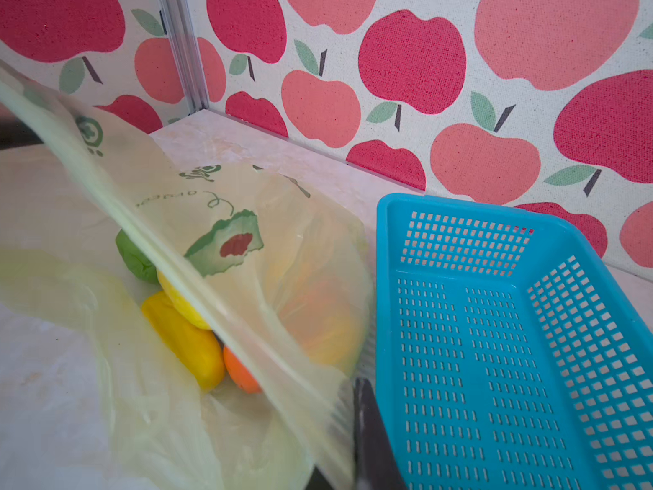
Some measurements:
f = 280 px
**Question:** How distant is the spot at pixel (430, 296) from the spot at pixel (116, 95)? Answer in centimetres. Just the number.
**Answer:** 68.3

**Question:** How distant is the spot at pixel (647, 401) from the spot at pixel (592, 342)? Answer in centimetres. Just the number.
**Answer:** 6.6

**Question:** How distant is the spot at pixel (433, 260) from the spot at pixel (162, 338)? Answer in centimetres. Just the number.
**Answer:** 34.7

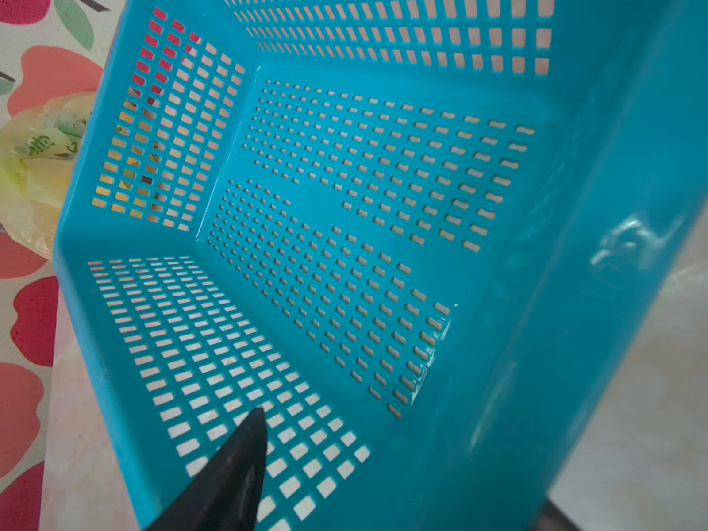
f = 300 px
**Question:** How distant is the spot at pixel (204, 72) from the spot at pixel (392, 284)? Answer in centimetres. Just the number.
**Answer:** 24.8

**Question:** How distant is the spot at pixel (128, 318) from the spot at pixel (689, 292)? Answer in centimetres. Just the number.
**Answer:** 27.9

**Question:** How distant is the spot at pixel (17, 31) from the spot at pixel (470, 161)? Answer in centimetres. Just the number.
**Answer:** 57.9

